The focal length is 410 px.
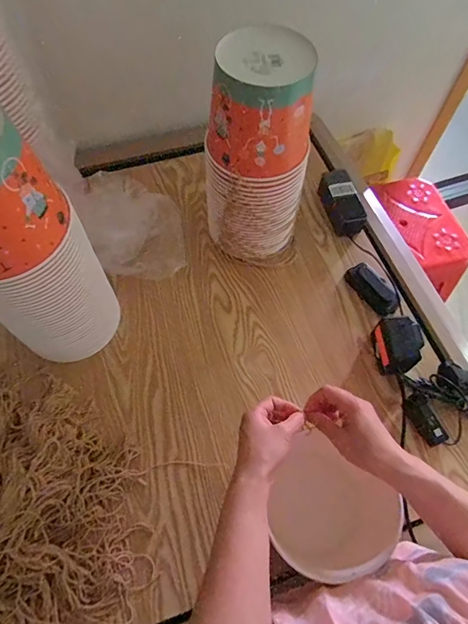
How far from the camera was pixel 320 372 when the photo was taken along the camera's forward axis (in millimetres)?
675

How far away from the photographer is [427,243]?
101.9 cm

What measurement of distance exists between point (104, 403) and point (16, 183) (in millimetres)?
363

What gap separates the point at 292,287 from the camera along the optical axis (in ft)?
2.460

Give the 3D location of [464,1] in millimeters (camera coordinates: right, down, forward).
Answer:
(642, -865, 1132)

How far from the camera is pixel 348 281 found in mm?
746

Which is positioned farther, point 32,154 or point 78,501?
point 78,501

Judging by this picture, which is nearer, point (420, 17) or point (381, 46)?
point (420, 17)

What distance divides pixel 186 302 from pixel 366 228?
15.02 inches

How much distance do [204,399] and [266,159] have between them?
37.7 cm

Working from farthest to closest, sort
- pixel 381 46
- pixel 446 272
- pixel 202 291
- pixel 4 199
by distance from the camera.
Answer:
pixel 381 46, pixel 446 272, pixel 202 291, pixel 4 199

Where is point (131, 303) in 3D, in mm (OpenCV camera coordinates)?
(-182, -15, 718)

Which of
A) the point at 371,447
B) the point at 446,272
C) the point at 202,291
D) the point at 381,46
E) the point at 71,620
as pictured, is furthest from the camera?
the point at 381,46

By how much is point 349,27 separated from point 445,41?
12.39 inches

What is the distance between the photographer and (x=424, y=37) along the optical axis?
1279 millimetres

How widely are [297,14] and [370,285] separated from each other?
1181mm

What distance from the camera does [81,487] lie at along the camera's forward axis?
1.838 feet

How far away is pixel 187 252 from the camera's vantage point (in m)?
0.759

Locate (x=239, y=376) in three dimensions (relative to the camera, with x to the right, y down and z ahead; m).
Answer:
(0.009, 0.107, 0.672)

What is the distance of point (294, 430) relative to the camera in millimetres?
461

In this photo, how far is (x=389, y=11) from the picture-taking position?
127.2cm

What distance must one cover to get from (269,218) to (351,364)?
0.920ft

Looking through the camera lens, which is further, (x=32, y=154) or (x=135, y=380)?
(x=135, y=380)
